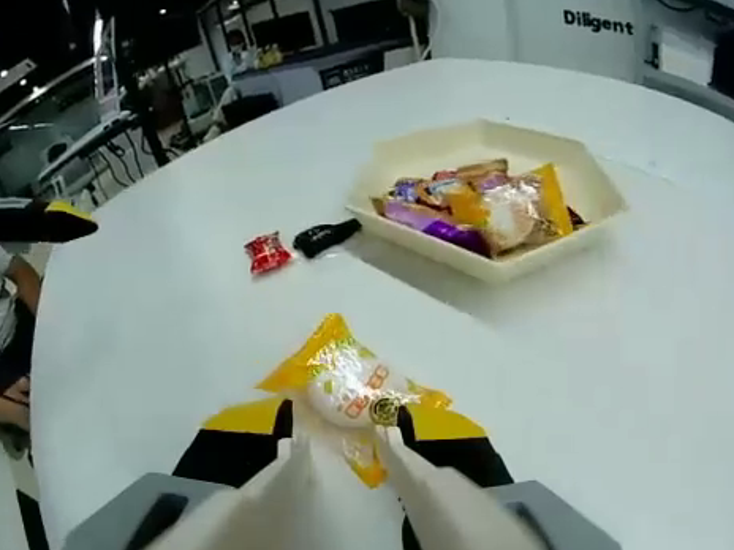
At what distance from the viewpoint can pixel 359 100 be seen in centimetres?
58.9

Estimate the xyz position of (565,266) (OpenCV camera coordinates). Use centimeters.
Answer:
(12.9, -0.4, 19.0)

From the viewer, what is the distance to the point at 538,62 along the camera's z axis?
1.86 m

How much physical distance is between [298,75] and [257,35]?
2.478 ft

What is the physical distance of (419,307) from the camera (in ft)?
0.62

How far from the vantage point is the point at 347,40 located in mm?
2851

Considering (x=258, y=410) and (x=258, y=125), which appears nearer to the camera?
(x=258, y=410)

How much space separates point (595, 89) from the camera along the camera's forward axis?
51.4 centimetres

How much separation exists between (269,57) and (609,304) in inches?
110.30

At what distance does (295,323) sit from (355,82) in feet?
2.48

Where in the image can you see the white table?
[635,332]

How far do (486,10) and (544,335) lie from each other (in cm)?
249.5

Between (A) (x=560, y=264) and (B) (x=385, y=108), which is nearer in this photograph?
(A) (x=560, y=264)

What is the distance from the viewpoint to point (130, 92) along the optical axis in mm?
624

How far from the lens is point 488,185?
206 mm

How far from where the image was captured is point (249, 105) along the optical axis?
2.27 m

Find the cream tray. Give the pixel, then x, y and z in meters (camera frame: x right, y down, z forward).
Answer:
[598, 195], at (0.176, -0.056, 0.202)

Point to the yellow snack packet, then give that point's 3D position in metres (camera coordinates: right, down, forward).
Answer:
(344,386), at (-0.009, 0.048, 0.139)

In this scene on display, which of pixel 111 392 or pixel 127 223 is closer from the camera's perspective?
pixel 111 392

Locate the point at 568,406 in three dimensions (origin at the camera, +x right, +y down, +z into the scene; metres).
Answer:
(0.094, 0.062, 0.127)
